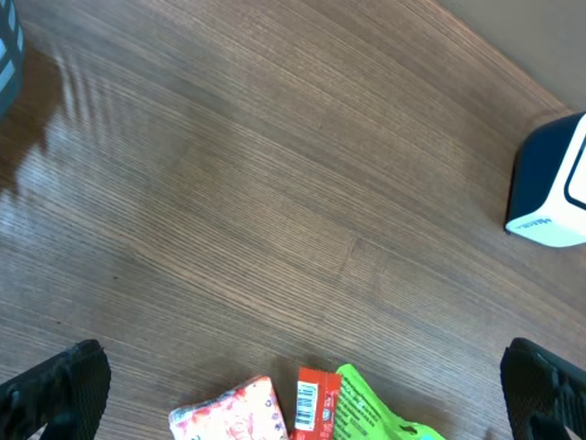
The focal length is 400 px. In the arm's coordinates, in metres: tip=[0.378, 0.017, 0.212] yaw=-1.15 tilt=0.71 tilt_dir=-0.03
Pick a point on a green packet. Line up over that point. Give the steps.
Green packet: at (368, 421)
Where the gripper would land: (205, 310)
Offset right in the picture: about 0.127 m
Offset up in the picture: about -0.088 m
Picture right, in the arm's axes = (cos(yaw), sin(yaw)) = (cos(-1.15), sin(-1.15)) = (0.408, -0.913)
Picture up, in the arm's axes = (-sin(yaw), cos(yaw)) = (0.913, 0.408)
Move = offset right * picture right + offset up * picture up = 0.127 * (0.408, -0.913) + (-0.088) * (0.913, 0.408) = (-0.029, -0.152) m
Goal = tip + move = (0.378, 0.017) + (-0.029, -0.152) = (0.349, -0.135) m
Distance to move = sqrt((-0.029)^2 + (-0.152)^2) = 0.155 m
Lined up already (within 0.02 m)? 0.155 >= 0.02, so no
